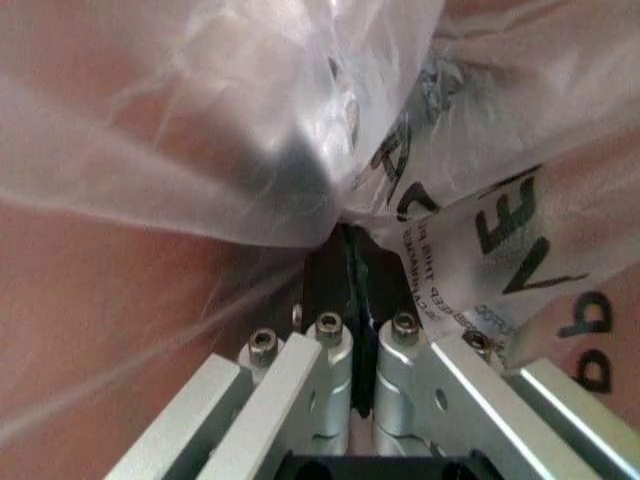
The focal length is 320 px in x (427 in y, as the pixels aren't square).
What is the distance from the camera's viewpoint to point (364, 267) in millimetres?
111

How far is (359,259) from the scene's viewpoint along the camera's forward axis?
0.114m
